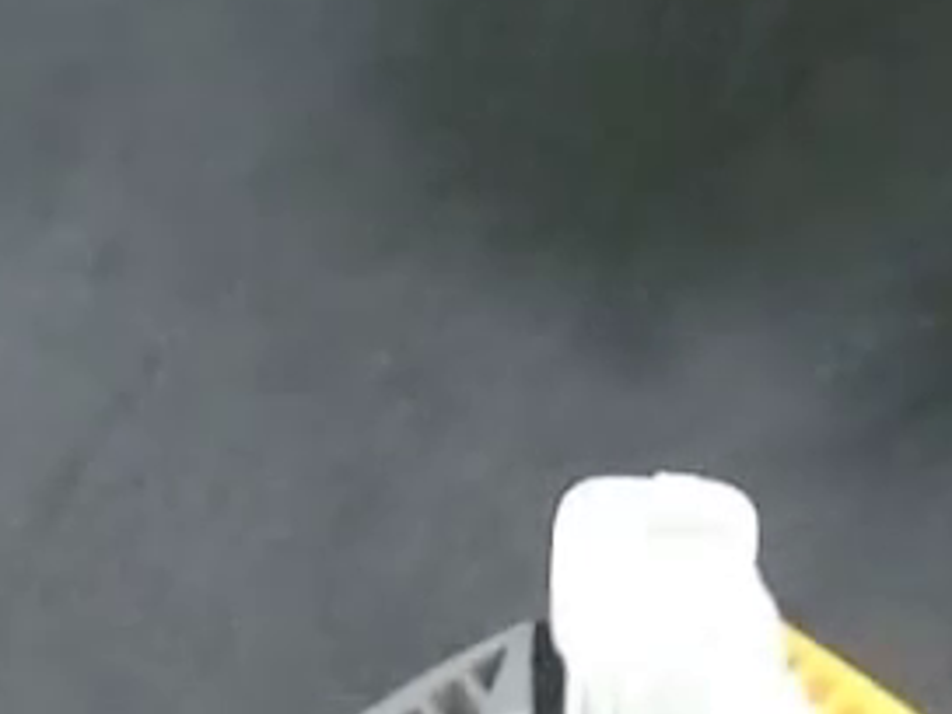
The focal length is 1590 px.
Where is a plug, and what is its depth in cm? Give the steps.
Pixel: (652, 642)
Opposite edges: (565, 692), (795, 676)
Size in the image = √((795 − 565)² + (692 − 676)²) = 231 px
Real size ≈ 1.9 cm
Depth = focal length × real size / size in the image = 1590 × 1.9 / 231 = 13.1 cm
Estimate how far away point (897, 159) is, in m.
0.147
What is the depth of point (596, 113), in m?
0.149
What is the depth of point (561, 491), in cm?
16.2
